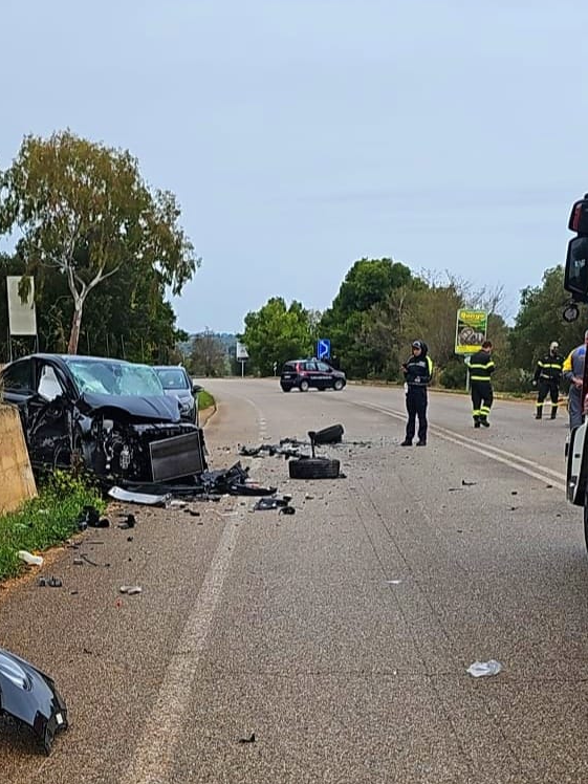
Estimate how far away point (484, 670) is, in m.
4.54
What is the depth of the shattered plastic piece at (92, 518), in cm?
885.9
